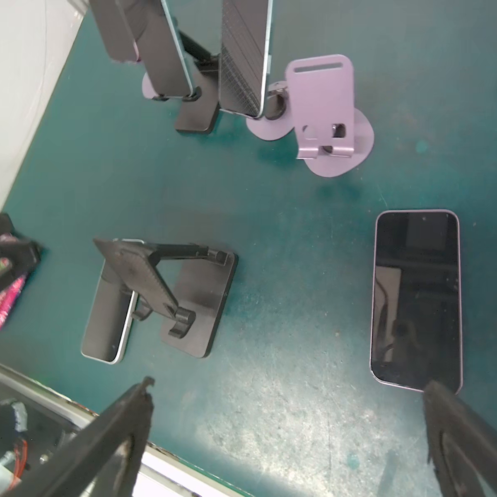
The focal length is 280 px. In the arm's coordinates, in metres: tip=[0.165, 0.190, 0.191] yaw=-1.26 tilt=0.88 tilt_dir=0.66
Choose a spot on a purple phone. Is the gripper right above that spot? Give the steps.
Purple phone: pixel (416, 296)
Where the gripper would land: (361, 365)
Gap right in the picture ≈ 0.052 m
Gap up in the picture ≈ 0.054 m
Picture right, in the arm's axes = (cos(yaw), sin(yaw)) = (cos(-1.26), sin(-1.26)) = (0.306, -0.952)
Picture up, in the arm's axes = (-sin(yaw), cos(yaw)) = (0.952, 0.306)
Move = gap right × picture right + gap up × picture up = 0.052 × (0.306, -0.952) + 0.054 × (0.952, 0.306) = (0.067, -0.033) m
New position = tip + move = (0.165, 0.190) + (0.067, -0.033) = (0.232, 0.157) m
Distance to move = √(0.067² + (-0.033)²) = 0.075 m
Lined up (within 0.02 m)? 0.075 ≥ 0.02, so no
